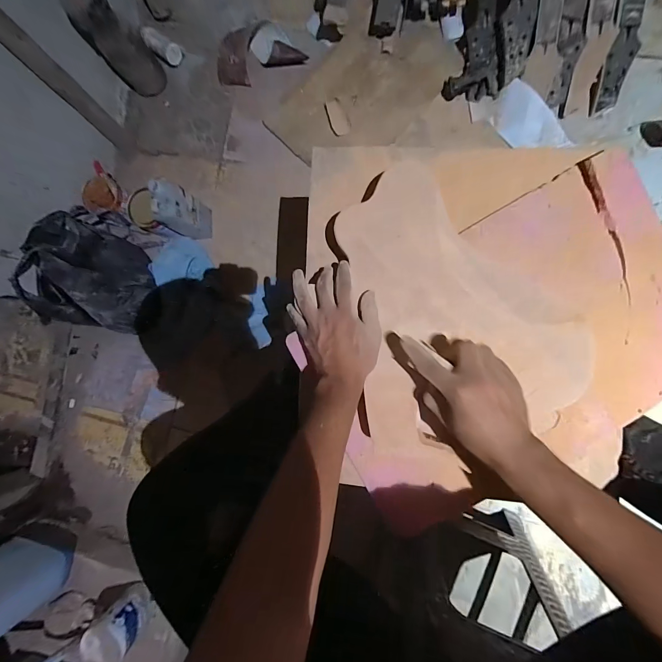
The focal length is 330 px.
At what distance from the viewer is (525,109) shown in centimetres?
82.8

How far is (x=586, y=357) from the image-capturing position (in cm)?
41.7

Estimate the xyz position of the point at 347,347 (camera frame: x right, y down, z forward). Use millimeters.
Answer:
(21, 20, 412)

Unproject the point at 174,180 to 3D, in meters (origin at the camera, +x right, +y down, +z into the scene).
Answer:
(-0.462, -0.445, 0.971)

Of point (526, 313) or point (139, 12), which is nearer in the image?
point (526, 313)

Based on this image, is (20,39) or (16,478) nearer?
(20,39)

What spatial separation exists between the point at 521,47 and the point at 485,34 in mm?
95

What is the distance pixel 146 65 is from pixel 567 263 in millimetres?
1165

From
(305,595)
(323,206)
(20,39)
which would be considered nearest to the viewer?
(305,595)

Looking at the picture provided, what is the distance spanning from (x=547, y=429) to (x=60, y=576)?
1.201 meters

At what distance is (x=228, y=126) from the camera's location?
3.188 feet

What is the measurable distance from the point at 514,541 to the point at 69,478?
1289 mm

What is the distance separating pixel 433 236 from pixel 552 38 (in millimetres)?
768

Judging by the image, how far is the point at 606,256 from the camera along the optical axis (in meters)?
0.450

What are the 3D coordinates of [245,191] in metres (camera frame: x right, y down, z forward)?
(-0.250, -0.407, 0.958)

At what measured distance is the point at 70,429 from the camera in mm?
996

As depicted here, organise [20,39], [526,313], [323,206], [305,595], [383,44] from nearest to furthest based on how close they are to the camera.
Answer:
[305,595] < [526,313] < [323,206] < [20,39] < [383,44]

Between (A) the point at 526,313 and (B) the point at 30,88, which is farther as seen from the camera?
(B) the point at 30,88

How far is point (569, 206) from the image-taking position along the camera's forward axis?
1.495 ft

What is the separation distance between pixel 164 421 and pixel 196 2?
4.157 ft

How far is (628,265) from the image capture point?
17.69 inches

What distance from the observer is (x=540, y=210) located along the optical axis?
46.2 cm

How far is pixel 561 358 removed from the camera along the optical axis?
0.426 m
